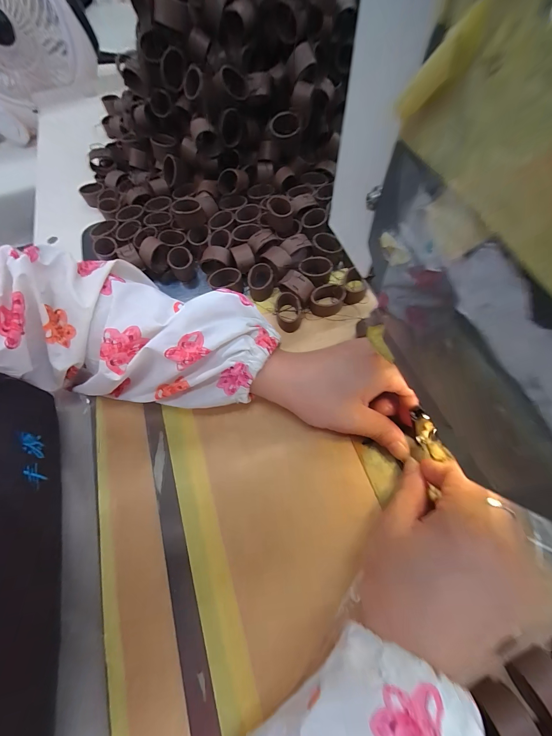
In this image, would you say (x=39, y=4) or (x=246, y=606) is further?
(x=39, y=4)

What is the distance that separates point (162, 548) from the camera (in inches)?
7.60

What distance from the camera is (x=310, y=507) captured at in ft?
0.66

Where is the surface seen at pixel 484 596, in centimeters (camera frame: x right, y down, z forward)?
(9.4, 10.3, 12.6)

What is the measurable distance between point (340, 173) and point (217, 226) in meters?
0.20

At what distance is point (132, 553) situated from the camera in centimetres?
19.1

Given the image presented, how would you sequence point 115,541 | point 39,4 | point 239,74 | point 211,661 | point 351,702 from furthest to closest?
point 39,4 → point 239,74 → point 115,541 → point 211,661 → point 351,702

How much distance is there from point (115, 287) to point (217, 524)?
0.19 meters

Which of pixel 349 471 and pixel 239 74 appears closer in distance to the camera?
pixel 349 471

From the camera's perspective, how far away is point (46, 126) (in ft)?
1.62

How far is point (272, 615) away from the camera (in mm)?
174

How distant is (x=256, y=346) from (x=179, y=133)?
29.5 cm

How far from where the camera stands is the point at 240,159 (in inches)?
12.67

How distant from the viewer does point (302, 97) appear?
0.28m

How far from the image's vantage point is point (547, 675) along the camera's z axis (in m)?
0.14

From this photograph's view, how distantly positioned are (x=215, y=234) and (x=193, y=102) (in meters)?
0.13

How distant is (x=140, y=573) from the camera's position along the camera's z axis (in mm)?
187

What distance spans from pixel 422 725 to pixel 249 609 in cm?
10.4

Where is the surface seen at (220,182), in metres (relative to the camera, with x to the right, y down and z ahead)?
(-0.064, -0.212, 0.320)

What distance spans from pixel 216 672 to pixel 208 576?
4.7 centimetres

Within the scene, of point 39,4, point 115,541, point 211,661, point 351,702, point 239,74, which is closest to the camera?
point 351,702

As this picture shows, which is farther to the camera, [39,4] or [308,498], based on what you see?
[39,4]

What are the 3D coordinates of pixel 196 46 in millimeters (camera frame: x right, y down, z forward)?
(-79, -317, 276)
